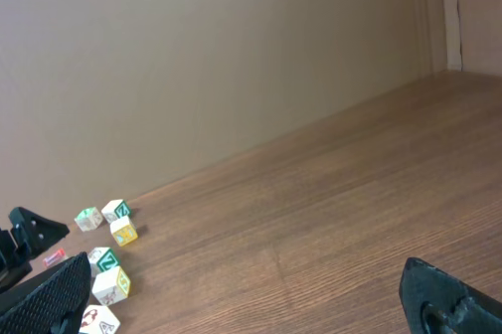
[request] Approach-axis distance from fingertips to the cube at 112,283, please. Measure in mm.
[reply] 203 millimetres
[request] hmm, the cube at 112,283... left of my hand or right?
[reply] left
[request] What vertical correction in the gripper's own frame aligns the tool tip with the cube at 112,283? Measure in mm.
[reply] 219 millimetres down
